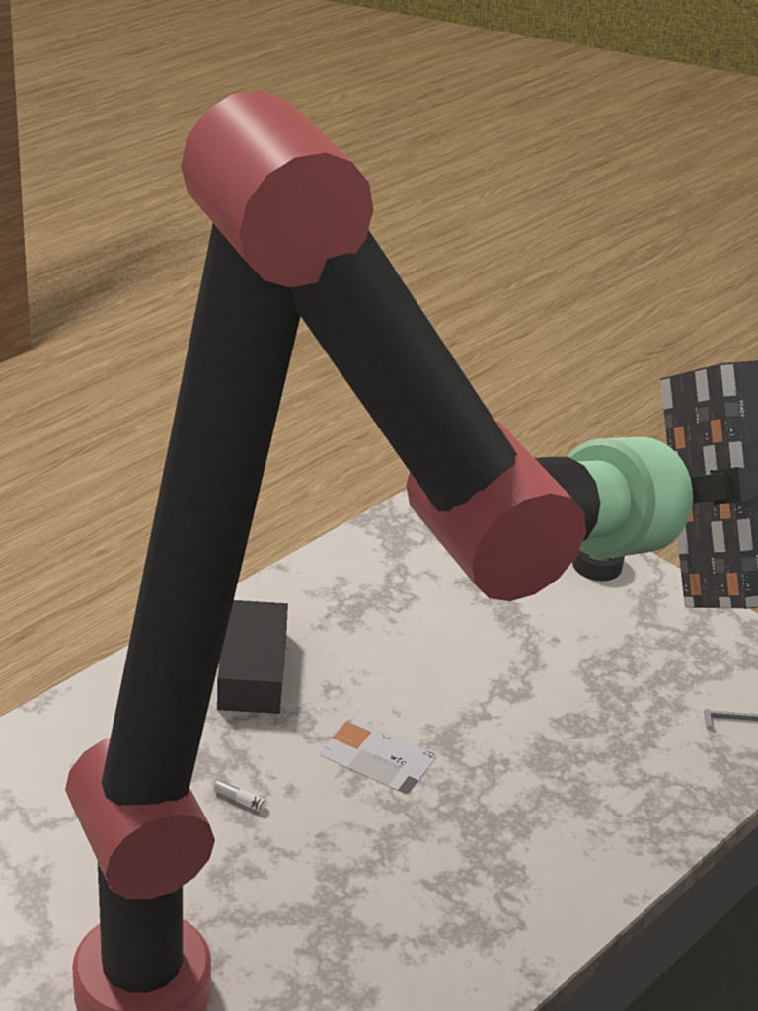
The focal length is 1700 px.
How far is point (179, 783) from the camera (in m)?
1.081
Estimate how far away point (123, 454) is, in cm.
301.7
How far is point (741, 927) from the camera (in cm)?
78.9
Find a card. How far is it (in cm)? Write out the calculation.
Location: (378, 755)
Opposite edges: (335, 735), (422, 775)
Apparent size = sqrt((422 - 335)**2 + (775 - 735)**2) = 96 px
True size ~ 8.4 cm
Depth = focal length * true size / apparent size = 1700 * 8.4 / 96 = 148.8 cm
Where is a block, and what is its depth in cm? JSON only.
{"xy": [253, 658], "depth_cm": 147.3}
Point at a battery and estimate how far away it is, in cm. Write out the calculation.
Location: (240, 795)
Opposite edges: (215, 784), (265, 806)
Apparent size = sqrt((265 - 215)**2 + (806 - 784)**2) = 55 px
True size ~ 4.6 cm
Depth = focal length * true size / apparent size = 1700 * 4.6 / 55 = 142.2 cm
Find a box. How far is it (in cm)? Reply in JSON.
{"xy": [706, 442], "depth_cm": 119.2}
